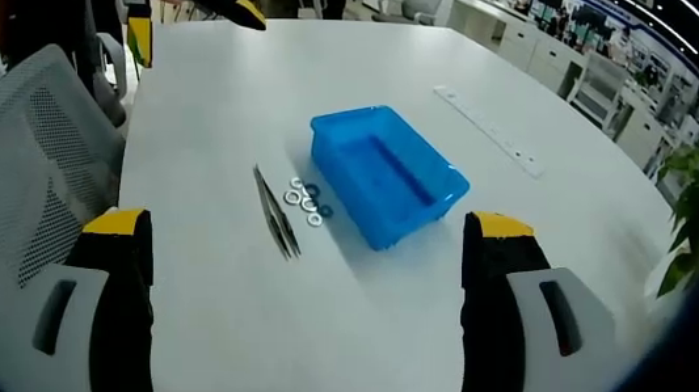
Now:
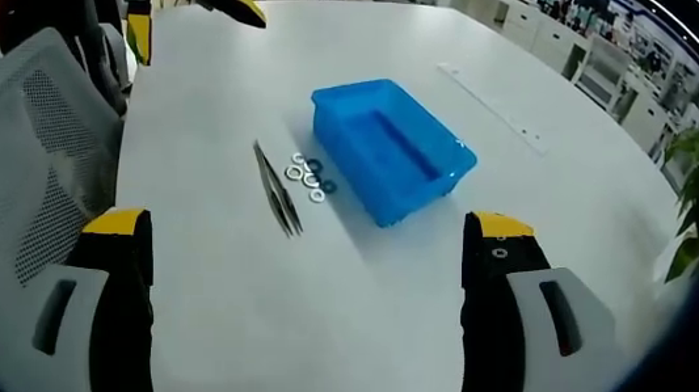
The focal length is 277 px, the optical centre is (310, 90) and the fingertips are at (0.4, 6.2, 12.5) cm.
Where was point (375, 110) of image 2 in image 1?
[372, 135]
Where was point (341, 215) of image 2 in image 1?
[338, 239]
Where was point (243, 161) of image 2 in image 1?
[243, 182]
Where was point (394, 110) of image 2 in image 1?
[390, 136]
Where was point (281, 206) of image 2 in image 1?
[280, 230]
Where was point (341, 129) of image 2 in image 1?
[338, 155]
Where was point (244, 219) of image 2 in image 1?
[243, 239]
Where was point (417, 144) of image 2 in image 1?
[412, 170]
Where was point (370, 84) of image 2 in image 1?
[367, 110]
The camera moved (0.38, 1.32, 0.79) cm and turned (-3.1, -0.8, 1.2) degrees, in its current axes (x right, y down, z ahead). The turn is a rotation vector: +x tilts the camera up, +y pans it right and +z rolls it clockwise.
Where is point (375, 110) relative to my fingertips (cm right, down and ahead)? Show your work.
Same point in image 1: (372, 135)
Lens distortion: small
With the camera's turn undone = (372, 135) rotated by (3.1, 0.8, -1.2) degrees = (376, 119)
Disparity in y = 119 - 110 = 9 px, too small to triangulate
Depth ≈ 37.5 cm
Right of the camera ≈ 9.1 cm
Down from the camera ≈ 2.8 cm
From the fingertips = (right, down, depth) - fingertips = (9.1, 2.8, 37.5) - (0.4, 6.2, 12.5) = (8.7, -3.4, 25.0) cm
Would closing now pinch that exact spot? no
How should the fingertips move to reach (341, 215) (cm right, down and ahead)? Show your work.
Same point in image 1: (338, 239)
Lens distortion: too large to triangulate
Depth ≈ 24.2 cm
Right of the camera ≈ 3.0 cm
Down from the camera ≈ 11.8 cm
From the fingertips = (right, down, depth) - fingertips = (3.0, 11.8, 24.2) - (0.4, 6.2, 12.5) = (2.6, 5.6, 11.7) cm
Would closing now pinch that exact spot? no
